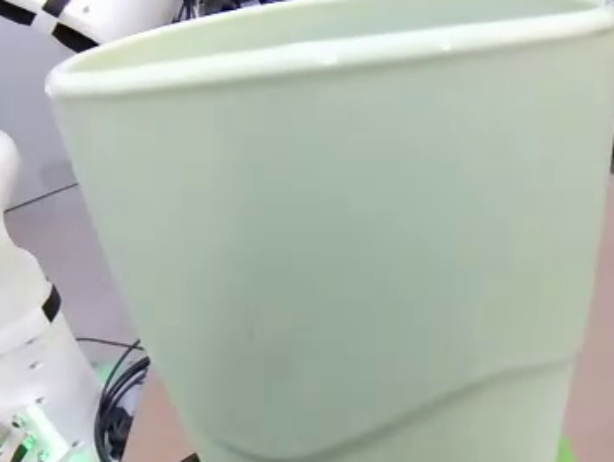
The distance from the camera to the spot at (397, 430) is 7.5 cm.
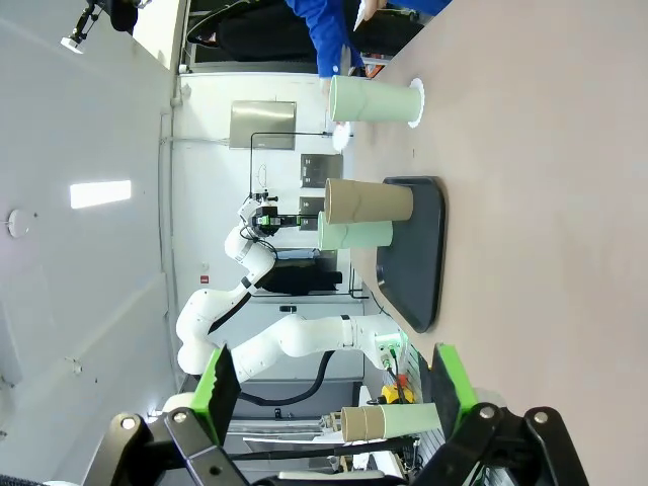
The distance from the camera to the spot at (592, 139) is 23.8 cm.
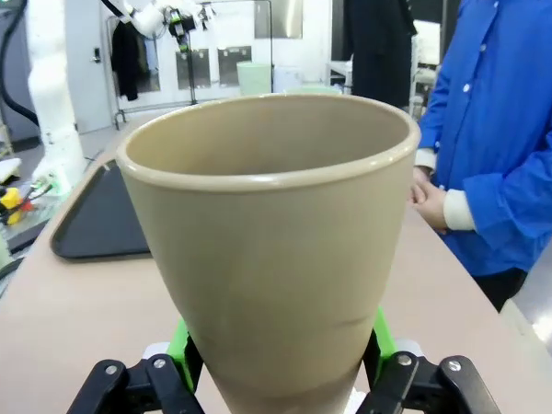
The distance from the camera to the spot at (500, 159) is 47.6 cm.
